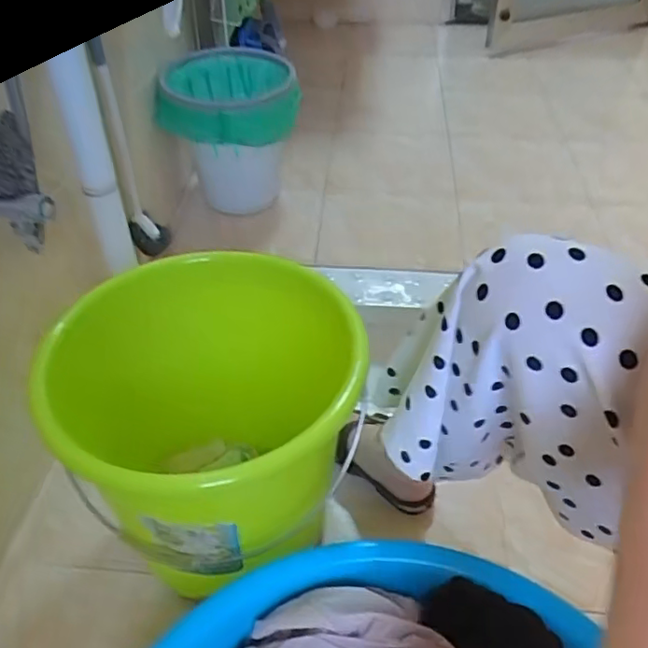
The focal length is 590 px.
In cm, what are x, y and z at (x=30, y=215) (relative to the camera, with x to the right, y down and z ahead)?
(-31.6, -11.7, 63.9)

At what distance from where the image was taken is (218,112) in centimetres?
108.6

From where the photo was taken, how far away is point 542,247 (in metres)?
0.398

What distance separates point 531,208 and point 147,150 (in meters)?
0.937

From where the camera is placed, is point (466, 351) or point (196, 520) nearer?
point (466, 351)

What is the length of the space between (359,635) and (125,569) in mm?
351

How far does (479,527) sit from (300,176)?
33.53 inches

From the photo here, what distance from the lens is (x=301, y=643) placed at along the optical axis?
50.3 centimetres

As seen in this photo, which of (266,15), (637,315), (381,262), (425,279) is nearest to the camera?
(637,315)

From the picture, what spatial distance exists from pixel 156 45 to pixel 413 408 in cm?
95.0

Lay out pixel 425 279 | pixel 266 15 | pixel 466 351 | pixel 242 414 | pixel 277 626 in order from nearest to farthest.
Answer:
pixel 466 351 → pixel 277 626 → pixel 242 414 → pixel 425 279 → pixel 266 15

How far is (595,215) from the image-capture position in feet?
4.986

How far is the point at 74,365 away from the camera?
2.184 ft

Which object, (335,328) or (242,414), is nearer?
(335,328)

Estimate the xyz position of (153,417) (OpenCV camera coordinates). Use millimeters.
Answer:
(-211, 116, 735)

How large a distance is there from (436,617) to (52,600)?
1.447ft

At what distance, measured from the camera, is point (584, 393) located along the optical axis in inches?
15.33

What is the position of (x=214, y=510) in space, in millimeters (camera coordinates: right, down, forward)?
(-95, 161, 514)

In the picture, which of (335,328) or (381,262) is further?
(381,262)

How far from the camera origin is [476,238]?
1.338 metres

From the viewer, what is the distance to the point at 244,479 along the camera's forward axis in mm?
479

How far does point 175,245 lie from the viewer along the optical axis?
111.6cm

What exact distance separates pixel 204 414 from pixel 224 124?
626 mm
